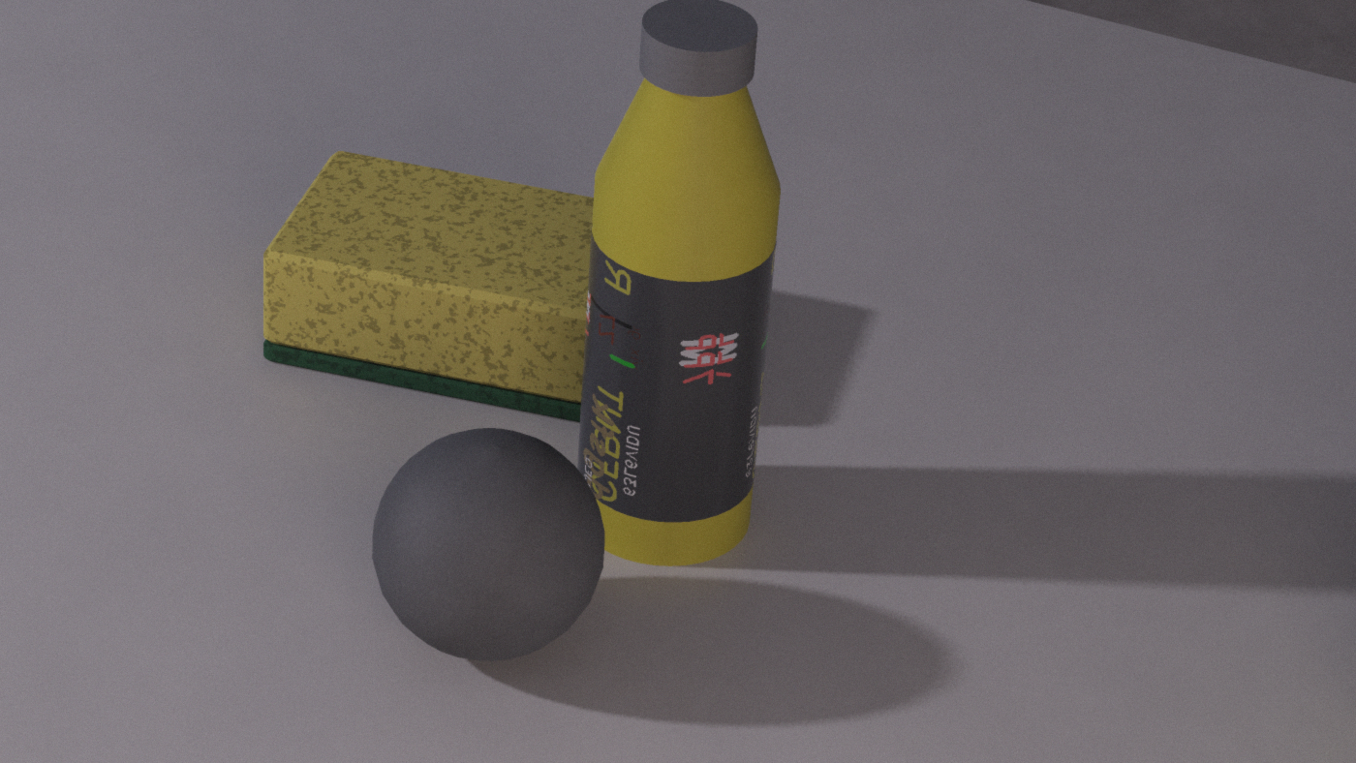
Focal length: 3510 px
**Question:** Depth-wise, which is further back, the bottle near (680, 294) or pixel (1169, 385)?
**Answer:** Pixel (1169, 385)

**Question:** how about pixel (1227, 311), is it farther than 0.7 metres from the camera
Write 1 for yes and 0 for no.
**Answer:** 1

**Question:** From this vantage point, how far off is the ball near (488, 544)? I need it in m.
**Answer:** 0.893 metres

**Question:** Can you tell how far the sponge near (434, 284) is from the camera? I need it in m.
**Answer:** 1.015 metres

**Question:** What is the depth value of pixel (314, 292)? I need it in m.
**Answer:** 1.026 metres

